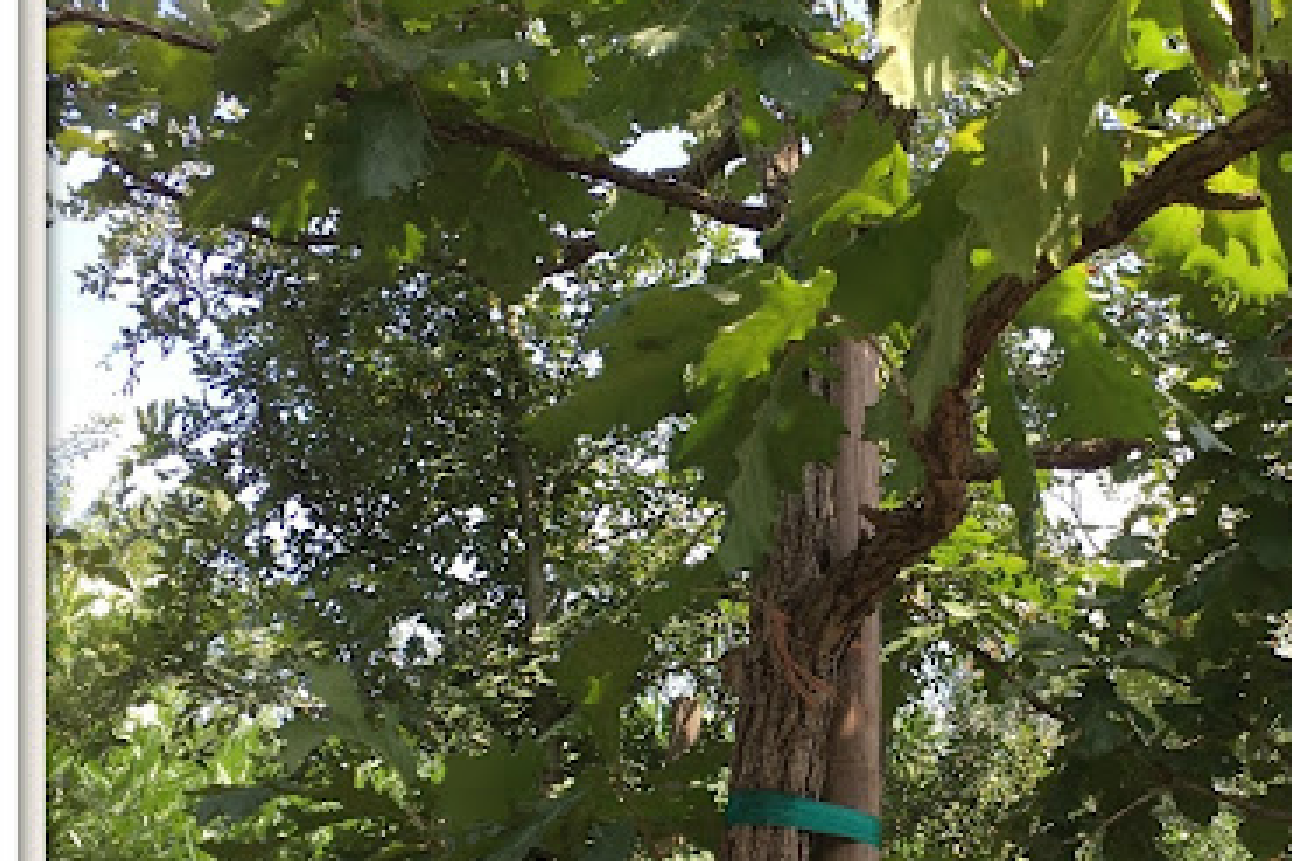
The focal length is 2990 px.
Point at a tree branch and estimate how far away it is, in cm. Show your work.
Pixel: (467, 131)
Endpoints: (54, 12), (768, 222)
Apparent size = √((768 − 54)² + (222 − 12)²) = 744 px
True size ≈ 77.5 cm
Depth = focal length × true size / apparent size = 2990 × 77.5 / 744 = 311.5 cm
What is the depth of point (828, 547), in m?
3.12
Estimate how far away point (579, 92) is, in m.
2.93
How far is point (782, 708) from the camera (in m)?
3.05
